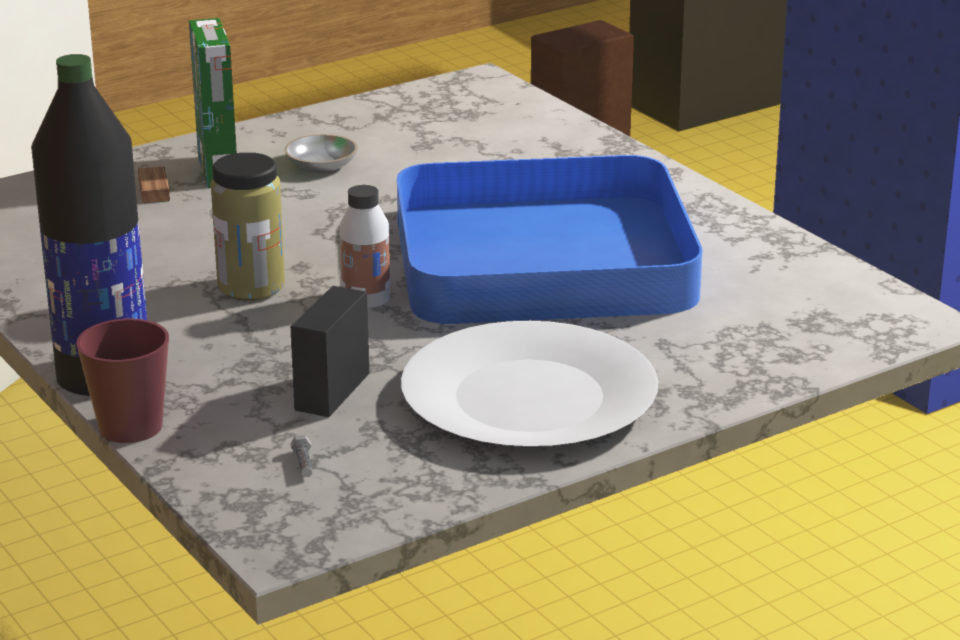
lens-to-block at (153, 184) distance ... 2.33 m
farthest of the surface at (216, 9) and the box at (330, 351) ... the surface at (216, 9)
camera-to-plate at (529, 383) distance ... 1.95 m
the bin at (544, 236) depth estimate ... 2.24 m
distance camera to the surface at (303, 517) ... 1.76 m
